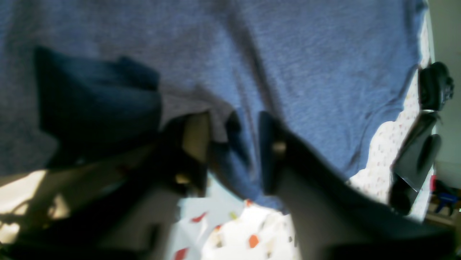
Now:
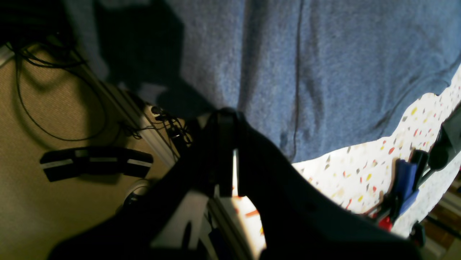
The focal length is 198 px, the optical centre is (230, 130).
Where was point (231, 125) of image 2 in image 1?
moved
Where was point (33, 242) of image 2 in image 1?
out of view
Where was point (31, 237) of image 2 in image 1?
out of view
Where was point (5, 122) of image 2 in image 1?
out of view
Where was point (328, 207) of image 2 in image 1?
on the gripper
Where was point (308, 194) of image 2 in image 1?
on the gripper
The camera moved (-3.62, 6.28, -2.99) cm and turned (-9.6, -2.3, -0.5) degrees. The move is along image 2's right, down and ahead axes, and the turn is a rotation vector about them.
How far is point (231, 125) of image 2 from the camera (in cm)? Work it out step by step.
Match in image 1: it moved, so can't triangulate
Estimated depth: about 9.6 cm
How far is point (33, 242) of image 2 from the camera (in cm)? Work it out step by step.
Match in image 1: out of view, so can't triangulate
Estimated depth: about 78.0 cm
